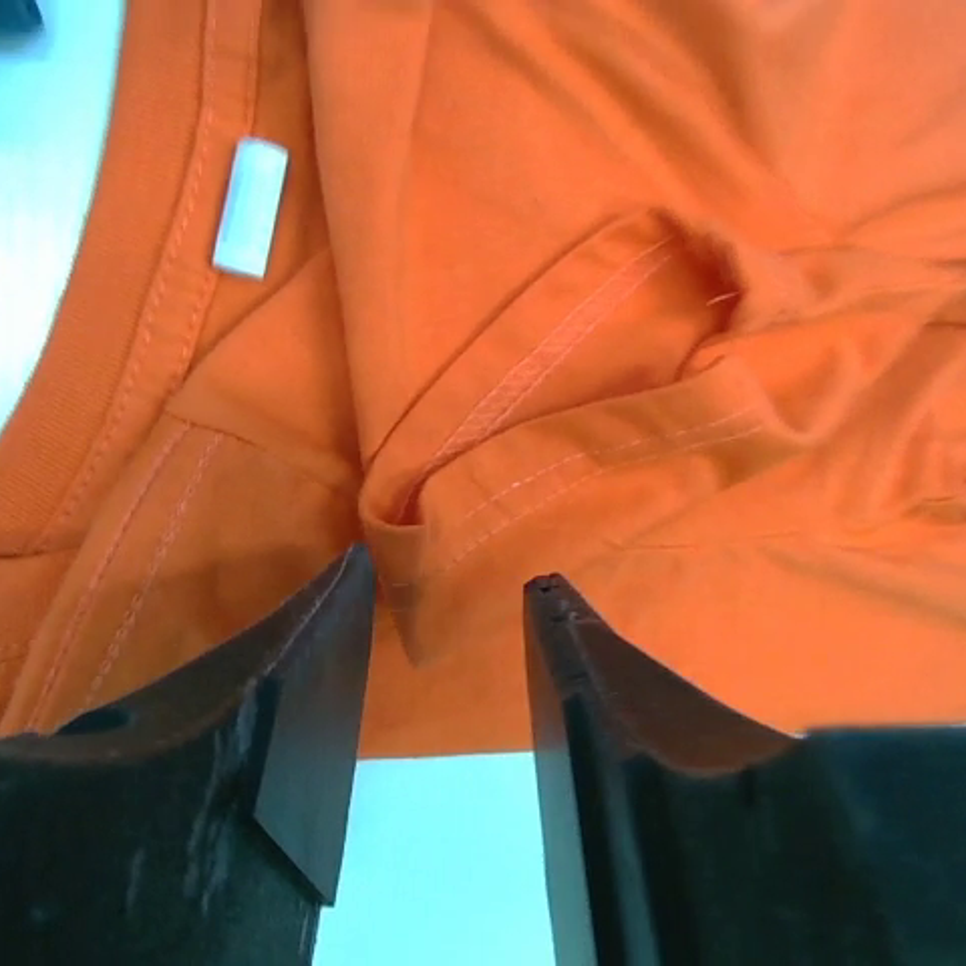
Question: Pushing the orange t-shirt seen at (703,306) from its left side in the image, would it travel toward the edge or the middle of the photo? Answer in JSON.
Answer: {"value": "the edge"}

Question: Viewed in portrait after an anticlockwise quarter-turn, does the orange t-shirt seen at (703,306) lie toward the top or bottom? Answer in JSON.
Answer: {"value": "top"}

